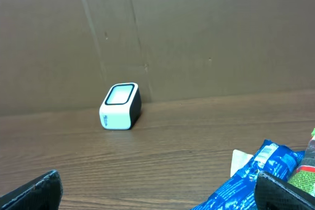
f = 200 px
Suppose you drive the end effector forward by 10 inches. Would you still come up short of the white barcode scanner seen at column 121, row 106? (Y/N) Y
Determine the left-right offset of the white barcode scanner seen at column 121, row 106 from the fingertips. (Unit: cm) 10 centimeters to the left
